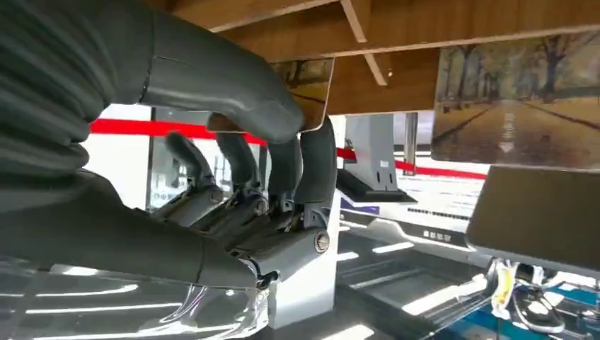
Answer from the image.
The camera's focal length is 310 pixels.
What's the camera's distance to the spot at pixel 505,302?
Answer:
5.8 feet
